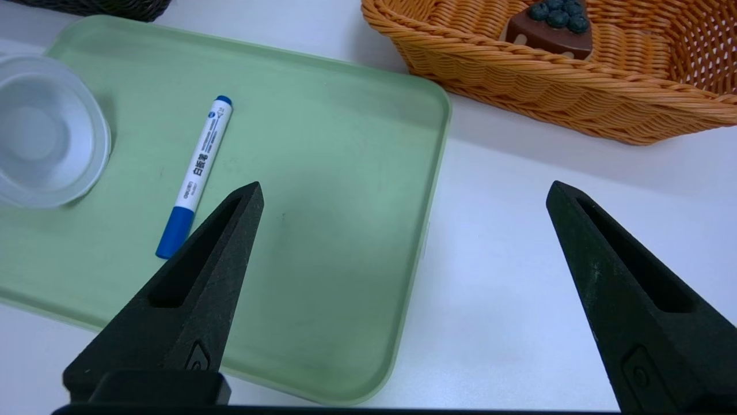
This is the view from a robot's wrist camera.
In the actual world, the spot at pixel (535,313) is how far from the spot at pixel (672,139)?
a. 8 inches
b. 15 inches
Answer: a
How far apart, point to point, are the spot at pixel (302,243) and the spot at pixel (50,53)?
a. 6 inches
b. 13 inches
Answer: b
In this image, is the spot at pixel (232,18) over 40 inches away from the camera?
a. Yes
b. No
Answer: b
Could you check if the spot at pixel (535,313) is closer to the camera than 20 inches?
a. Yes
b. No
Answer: a
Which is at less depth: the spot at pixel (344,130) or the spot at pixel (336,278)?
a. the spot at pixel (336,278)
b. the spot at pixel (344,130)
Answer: a
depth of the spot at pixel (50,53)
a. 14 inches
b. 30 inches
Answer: a
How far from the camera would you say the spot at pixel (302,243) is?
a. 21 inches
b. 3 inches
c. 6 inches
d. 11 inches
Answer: d
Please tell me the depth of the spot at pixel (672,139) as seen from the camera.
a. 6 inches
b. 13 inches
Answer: b
